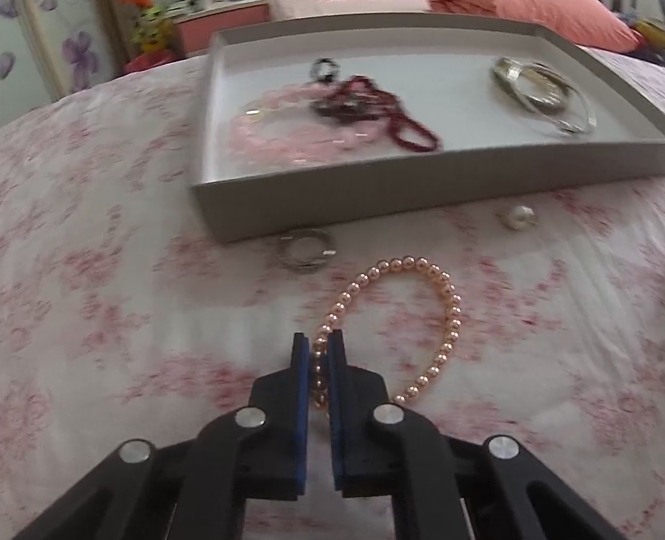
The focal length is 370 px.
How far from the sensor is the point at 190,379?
125mm

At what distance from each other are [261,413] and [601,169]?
0.698ft

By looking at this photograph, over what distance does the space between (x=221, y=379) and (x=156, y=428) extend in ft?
0.10

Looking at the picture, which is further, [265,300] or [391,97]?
[391,97]

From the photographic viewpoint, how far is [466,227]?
0.539ft

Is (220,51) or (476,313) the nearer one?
(476,313)

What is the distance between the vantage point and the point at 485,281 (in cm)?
14.7

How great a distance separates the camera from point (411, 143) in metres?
0.19

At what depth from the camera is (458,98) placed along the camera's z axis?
232 mm

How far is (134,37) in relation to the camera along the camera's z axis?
59.18 inches

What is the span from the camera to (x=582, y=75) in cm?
25.6

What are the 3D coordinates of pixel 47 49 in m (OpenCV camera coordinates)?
(-1.046, -0.806, 0.883)

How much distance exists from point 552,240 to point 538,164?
0.123 ft

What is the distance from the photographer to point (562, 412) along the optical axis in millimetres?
112

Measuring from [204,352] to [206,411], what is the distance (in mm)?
24

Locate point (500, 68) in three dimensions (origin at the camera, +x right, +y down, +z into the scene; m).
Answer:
(0.132, -0.154, 0.236)

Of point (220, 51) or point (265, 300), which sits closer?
point (265, 300)

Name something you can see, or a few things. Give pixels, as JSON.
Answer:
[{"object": "pink bead bracelet", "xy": [440, 310]}]
